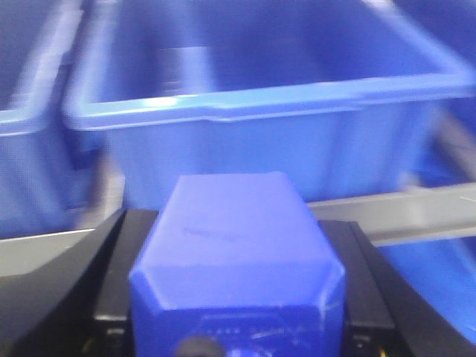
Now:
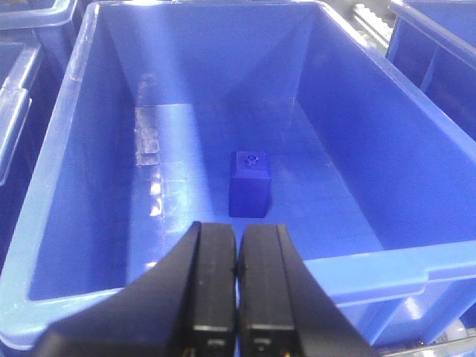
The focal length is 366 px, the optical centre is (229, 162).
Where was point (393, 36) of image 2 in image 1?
out of view
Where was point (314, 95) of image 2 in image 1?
[314, 29]
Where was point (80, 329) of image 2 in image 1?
on the gripper
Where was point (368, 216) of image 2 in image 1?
hidden
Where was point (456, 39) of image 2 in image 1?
out of view
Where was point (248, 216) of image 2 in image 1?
hidden
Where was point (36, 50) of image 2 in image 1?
out of view
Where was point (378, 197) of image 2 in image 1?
hidden
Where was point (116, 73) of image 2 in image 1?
[144, 16]
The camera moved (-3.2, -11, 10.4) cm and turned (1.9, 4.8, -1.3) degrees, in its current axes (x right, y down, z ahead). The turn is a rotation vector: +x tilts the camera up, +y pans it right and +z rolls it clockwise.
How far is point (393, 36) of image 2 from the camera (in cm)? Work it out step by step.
Same point in image 1: out of view, so can't triangulate
Depth by eye ≈ 58.7 cm
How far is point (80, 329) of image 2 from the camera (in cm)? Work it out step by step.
Same point in image 1: it moves with the camera, so can't triangulate
Depth by eye ≈ 6.0 cm
